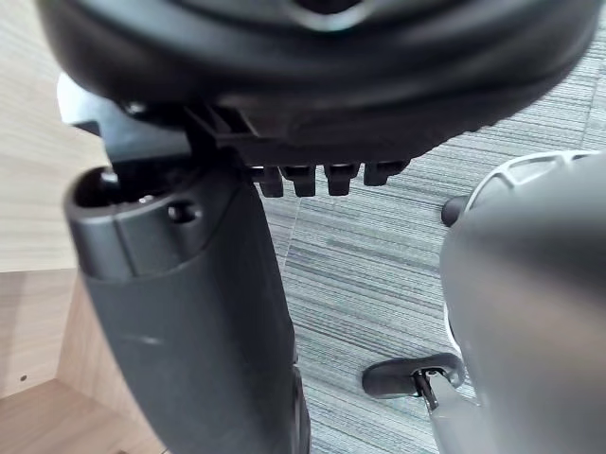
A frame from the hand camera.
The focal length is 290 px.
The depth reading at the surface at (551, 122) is 0.513 metres.
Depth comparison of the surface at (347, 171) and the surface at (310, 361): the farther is the surface at (310, 361).
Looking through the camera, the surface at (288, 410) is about 0.079 metres away.
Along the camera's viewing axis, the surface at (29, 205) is 0.237 metres out.
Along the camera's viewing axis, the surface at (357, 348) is 0.595 metres out.
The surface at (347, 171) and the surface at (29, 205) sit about 0.284 metres from each other.
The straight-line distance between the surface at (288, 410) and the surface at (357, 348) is 0.562 metres.
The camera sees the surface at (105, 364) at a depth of 0.607 metres.
